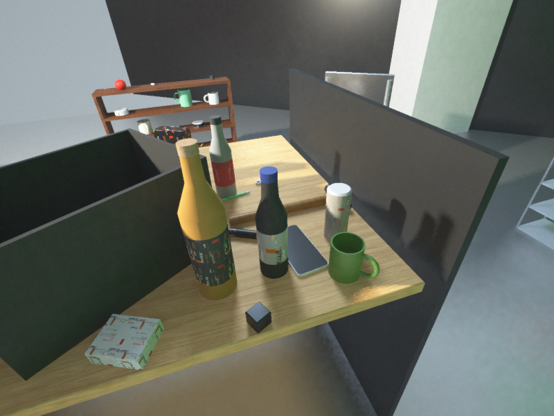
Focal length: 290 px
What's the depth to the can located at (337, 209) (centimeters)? approximately 61.6 centimeters
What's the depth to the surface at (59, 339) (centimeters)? approximately 46.0 centimeters
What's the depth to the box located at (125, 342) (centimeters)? approximately 45.6 centimeters
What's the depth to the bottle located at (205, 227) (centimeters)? approximately 45.4 centimeters
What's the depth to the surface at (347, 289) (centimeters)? approximately 56.1 centimeters
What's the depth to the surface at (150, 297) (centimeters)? approximately 56.3 centimeters
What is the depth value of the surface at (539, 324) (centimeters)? approximately 127.5 centimeters
